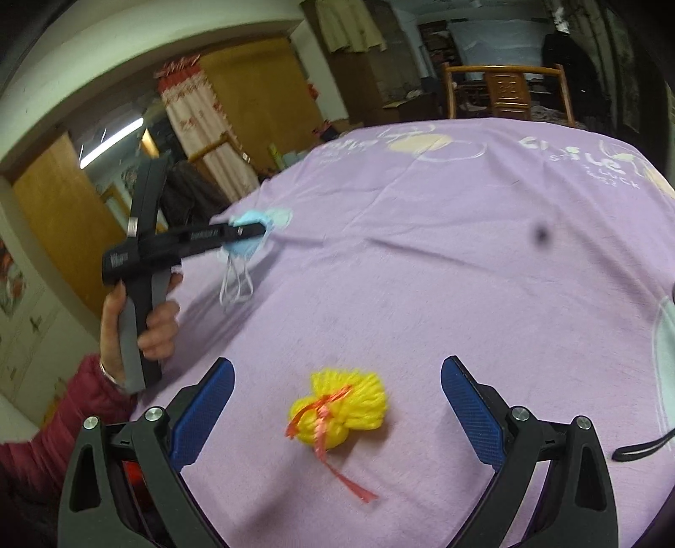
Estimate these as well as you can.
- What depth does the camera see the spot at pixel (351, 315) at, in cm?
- 21.0 cm
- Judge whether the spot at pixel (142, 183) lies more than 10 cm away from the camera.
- yes
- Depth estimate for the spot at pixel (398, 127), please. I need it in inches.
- 26.1 in
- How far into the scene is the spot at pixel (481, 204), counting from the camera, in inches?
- 9.9 in
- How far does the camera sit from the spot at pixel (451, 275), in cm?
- 20.1 cm
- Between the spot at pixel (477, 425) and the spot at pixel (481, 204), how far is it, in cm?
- 25.6 cm
